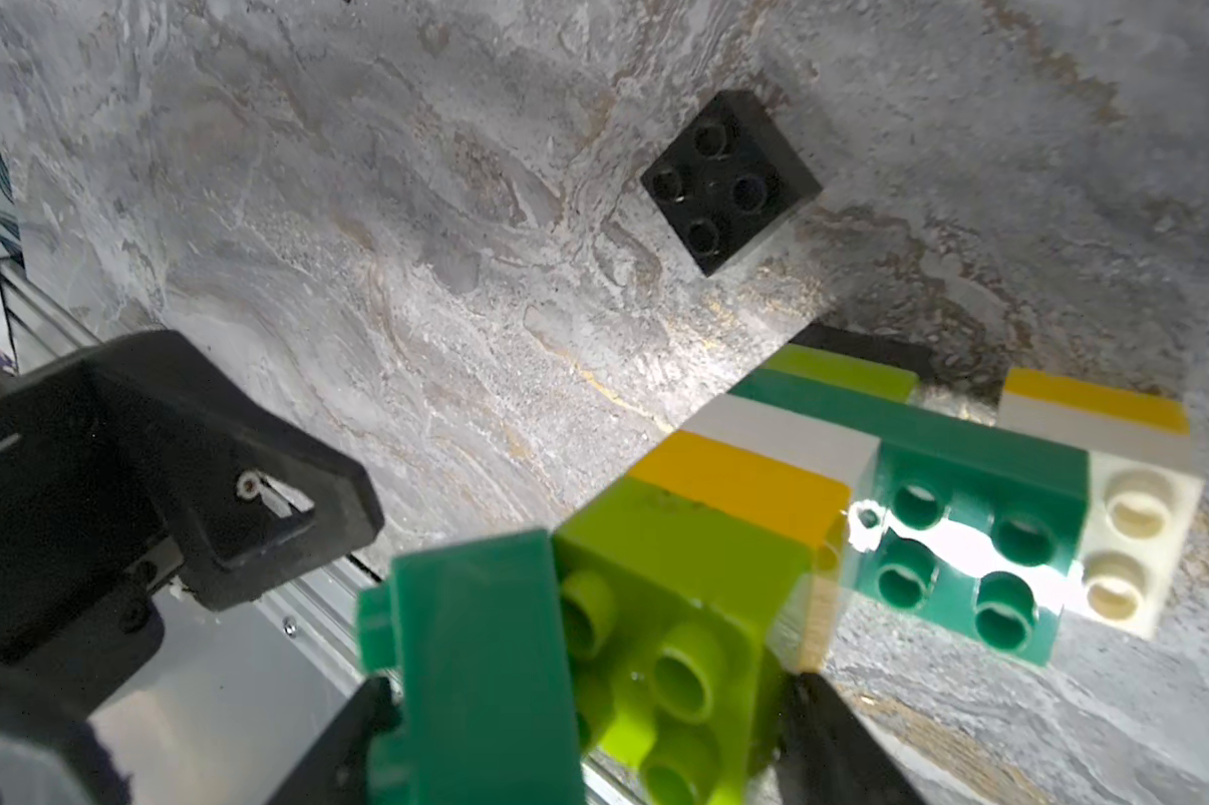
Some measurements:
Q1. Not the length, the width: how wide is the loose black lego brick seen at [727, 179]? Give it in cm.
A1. About 3.5 centimetres, judging by the image.

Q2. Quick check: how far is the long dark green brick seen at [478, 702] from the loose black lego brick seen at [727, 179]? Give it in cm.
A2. About 12.7 centimetres, straight-line.

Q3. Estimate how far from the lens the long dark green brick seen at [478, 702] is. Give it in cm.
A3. I'd say 7.7 centimetres.

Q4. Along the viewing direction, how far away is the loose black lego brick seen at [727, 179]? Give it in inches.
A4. It's 6.6 inches away.

